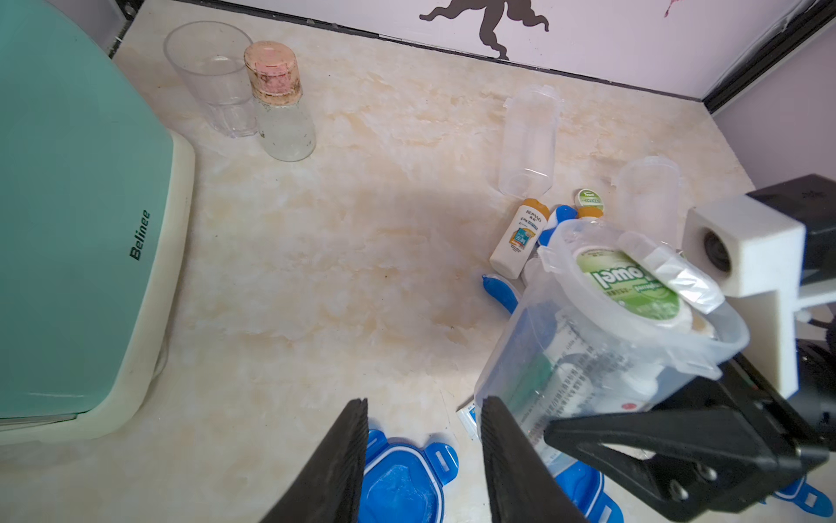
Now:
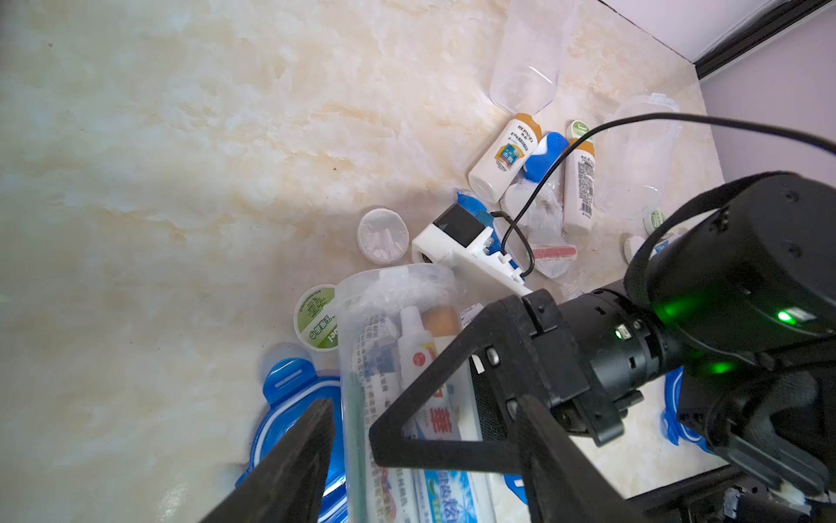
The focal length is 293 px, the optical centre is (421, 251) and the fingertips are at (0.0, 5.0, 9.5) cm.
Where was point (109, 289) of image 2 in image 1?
[252, 388]
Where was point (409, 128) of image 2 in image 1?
[437, 232]
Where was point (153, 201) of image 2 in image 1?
[273, 323]
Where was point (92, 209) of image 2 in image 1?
[240, 335]
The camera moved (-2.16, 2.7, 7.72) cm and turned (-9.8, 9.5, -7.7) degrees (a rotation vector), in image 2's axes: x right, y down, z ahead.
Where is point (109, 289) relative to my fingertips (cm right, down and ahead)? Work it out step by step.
Match in image 1: (252, 388)
Lens distortion: small
Without the rotation = (252, 388) rotated by (9.8, -9.5, 7.7) degrees = (178, 316)
Shift in x = 178 - 109 = 69 px
Pixels from centre = 178 - 421 = -243 px
Depth = (focal length * move right - pixels from centre * move ahead) / shift = (293 * (-2.16) - (-243) * 7.72) / 69 = (-632.88 - (-1875.96)) / 69 = 1243.08 / 69 = 18.0 cm
Right of the camera = (x - centre x) * depth / focal length = (109 - 421) * 18.0 / 293 = -19.2 cm
Down from the camera = (y - centre y) * depth / focal length = (289 - 251) * 18.0 / 293 = 2.3 cm
From the fingertips = (right, down, depth) - fingertips = (-19.2, 2.3, 18.0) - (0.0, 5.0, 9.5) = (-19.2, -2.7, 8.5) cm
Between the fingers? no
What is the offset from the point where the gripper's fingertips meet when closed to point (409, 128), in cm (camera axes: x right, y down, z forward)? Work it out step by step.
Match in image 1: (437, 232)
Lens distortion: small, but non-square pixels can throw off triangulation
Depth ~ 29.5 cm
Right of the camera ~ -1.2 cm
Down from the camera ~ -11.5 cm
From the fingertips = (right, down, depth) - fingertips = (-1.2, -11.5, 29.5) - (0.0, 5.0, 9.5) = (-1.2, -16.5, 20.0) cm
Between the fingers? no
